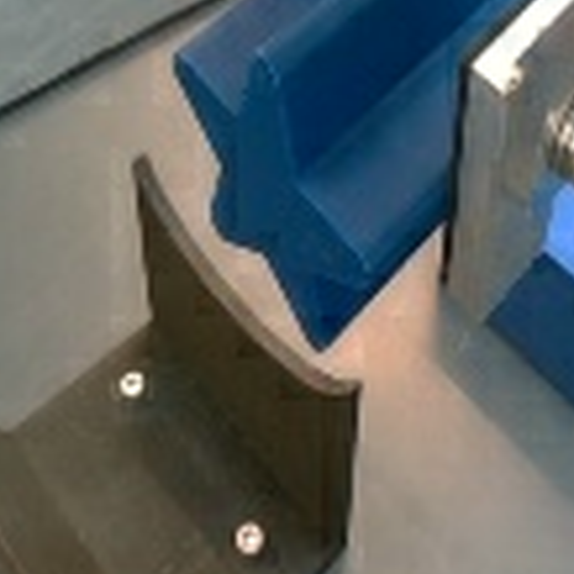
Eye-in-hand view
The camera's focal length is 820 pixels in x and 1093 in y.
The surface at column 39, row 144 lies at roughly 45.1 cm from the camera.
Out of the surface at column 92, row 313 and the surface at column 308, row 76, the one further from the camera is the surface at column 92, row 313.
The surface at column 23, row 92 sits 46.4 cm from the camera.
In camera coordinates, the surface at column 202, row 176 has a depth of 43.9 cm.
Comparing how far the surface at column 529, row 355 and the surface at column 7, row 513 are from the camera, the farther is the surface at column 529, row 355.
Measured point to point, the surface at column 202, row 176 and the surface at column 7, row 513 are 18.7 cm apart.
